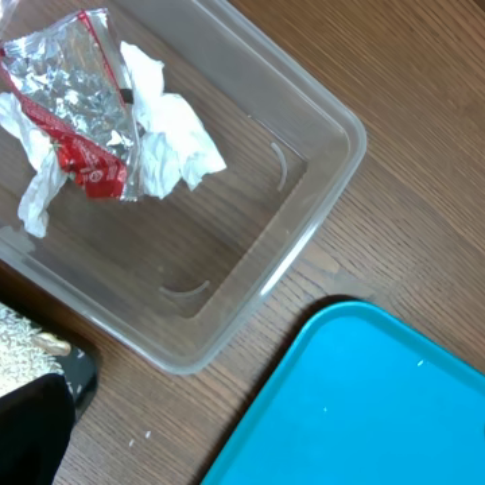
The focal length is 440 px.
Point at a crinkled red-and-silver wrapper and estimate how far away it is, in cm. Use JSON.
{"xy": [59, 65], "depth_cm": 27.0}
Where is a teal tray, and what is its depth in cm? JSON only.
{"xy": [365, 415], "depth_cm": 36.5}
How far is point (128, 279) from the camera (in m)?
0.34
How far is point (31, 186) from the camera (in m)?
0.28
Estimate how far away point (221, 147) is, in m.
0.35
